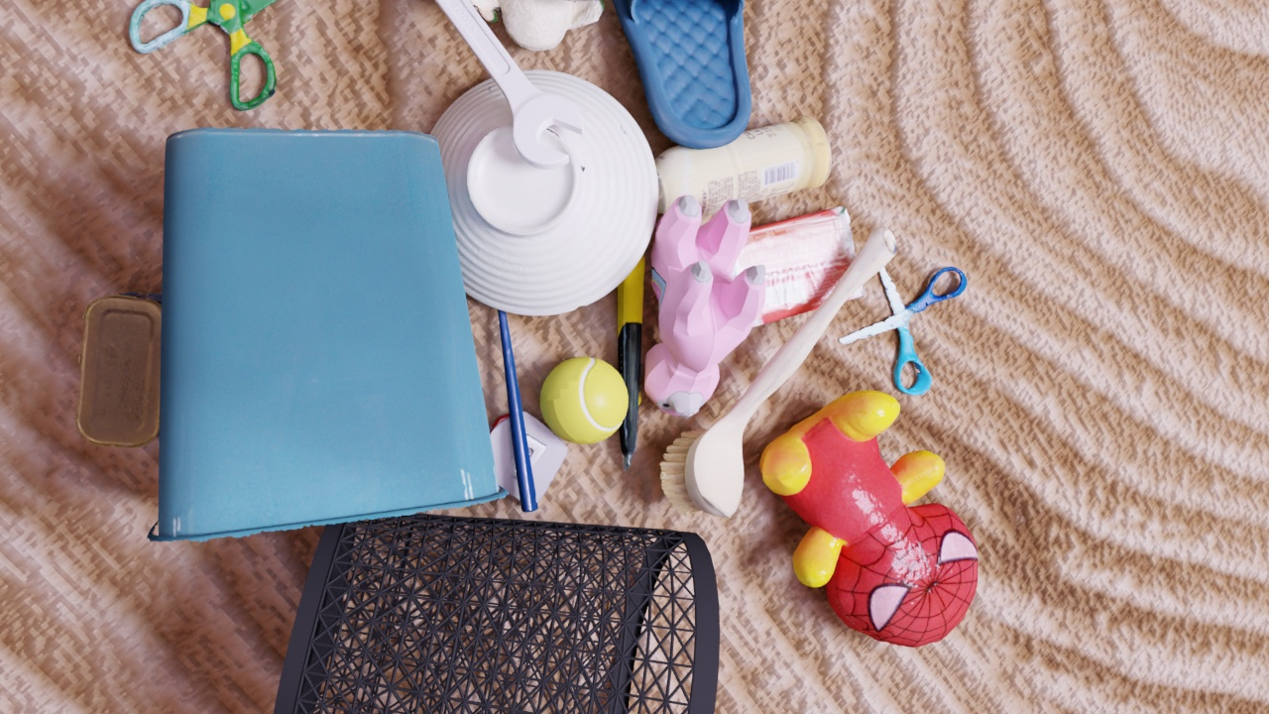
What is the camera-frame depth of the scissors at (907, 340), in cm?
77.8
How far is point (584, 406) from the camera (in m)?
0.644
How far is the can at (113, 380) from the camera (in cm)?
59.4
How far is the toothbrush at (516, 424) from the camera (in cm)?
67.1
